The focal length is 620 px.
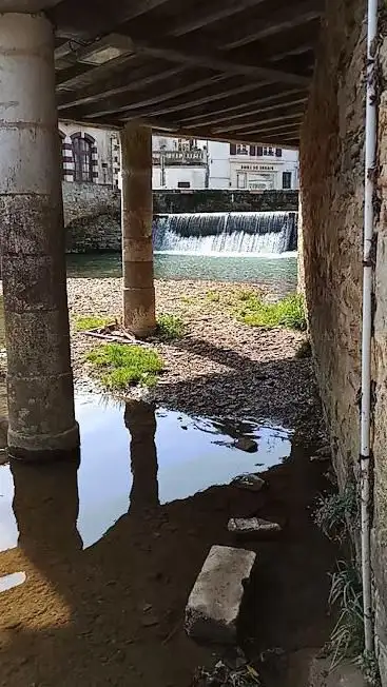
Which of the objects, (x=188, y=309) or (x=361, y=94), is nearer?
(x=361, y=94)

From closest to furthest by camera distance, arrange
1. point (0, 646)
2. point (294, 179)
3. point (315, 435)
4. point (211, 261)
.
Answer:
point (0, 646)
point (315, 435)
point (211, 261)
point (294, 179)

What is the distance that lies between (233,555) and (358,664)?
957mm

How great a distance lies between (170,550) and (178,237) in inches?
773

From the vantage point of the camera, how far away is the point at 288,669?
2572 millimetres

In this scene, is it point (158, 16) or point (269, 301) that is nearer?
point (158, 16)

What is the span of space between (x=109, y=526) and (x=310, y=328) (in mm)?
4272

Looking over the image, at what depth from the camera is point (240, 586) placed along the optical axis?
2.95 metres

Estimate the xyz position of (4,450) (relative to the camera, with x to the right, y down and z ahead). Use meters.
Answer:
(-1.50, 0.85, 4.93)

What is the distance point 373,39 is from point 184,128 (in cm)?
690

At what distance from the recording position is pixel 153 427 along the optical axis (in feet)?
18.1

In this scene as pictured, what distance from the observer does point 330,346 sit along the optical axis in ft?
14.6

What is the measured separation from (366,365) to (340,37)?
224 centimetres

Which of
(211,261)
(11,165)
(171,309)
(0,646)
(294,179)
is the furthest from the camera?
(294,179)

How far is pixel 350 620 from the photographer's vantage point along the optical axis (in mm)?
2629

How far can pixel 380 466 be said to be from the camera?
212cm

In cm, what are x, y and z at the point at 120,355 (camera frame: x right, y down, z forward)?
(-88, 15, 752)

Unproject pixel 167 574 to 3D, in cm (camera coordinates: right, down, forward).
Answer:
(-14, 123, 329)

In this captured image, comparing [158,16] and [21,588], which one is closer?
[21,588]

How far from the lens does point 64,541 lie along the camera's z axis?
3.63m

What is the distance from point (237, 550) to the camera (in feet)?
10.7

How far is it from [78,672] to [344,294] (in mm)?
2291

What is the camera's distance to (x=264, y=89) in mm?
6828
